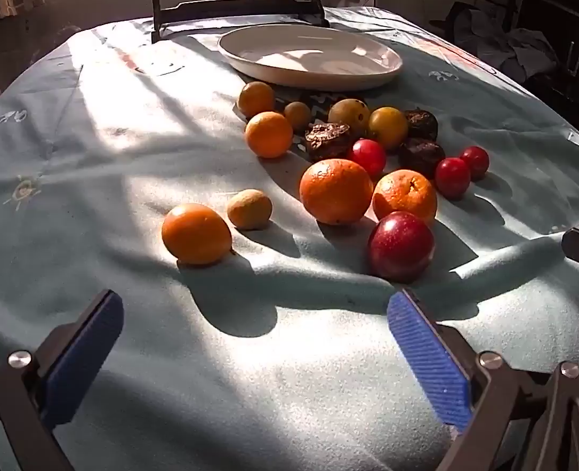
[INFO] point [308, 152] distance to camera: 0.260 m.
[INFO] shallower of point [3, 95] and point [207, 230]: Point [207, 230].
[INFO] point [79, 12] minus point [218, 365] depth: 0.694 m.
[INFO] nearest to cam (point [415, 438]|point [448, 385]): Point [448, 385].
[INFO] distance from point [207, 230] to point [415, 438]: 0.146 m.
